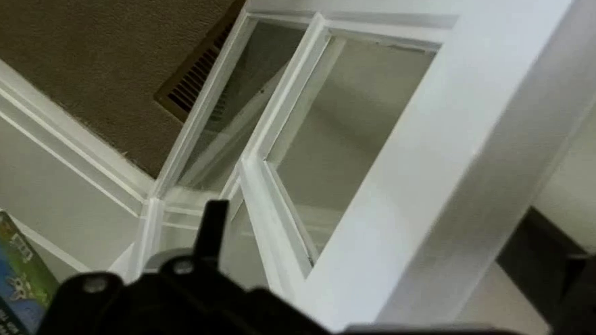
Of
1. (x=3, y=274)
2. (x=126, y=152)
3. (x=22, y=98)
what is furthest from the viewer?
(x=126, y=152)

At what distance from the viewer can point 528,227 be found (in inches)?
5.69

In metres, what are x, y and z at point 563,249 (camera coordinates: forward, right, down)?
(0.131, 0.067, 0.021)

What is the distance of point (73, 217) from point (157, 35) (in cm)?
41.1

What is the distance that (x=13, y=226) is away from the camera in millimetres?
672

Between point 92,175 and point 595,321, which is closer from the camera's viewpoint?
point 595,321

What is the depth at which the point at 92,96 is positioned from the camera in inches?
40.03

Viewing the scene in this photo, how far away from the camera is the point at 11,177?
36.75 inches

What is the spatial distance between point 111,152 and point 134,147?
0.157 ft

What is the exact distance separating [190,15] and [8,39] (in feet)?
1.19

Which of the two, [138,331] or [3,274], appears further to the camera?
[3,274]

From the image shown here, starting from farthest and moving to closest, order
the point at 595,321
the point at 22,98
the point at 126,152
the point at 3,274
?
the point at 126,152
the point at 22,98
the point at 3,274
the point at 595,321

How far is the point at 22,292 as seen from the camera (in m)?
0.62

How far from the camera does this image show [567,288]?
0.423ft

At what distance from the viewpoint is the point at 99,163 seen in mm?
993

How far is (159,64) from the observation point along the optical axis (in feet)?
3.37

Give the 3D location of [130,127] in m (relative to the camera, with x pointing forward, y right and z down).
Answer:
(1.053, -0.362, -0.087)

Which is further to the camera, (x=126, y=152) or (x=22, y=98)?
(x=126, y=152)

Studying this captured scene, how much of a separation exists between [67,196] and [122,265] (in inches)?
7.06

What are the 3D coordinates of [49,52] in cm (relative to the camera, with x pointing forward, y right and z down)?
(97.2, -50.3, -23.3)

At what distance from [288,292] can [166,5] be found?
933mm

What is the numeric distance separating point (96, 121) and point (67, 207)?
191mm

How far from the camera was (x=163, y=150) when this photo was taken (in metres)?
1.08
